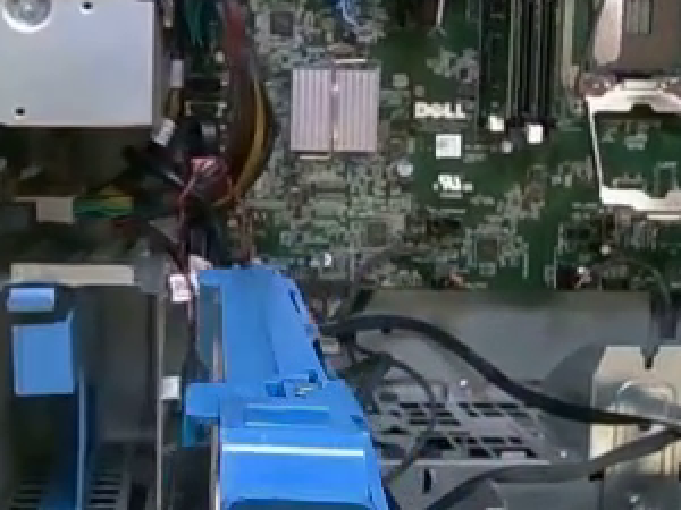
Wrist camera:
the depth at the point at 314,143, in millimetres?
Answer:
465 millimetres
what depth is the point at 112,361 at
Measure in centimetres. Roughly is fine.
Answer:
39 centimetres
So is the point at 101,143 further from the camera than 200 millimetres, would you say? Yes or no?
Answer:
Yes
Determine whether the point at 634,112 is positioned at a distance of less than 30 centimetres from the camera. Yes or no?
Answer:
No
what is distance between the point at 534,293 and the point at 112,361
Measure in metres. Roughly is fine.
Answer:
0.24 metres
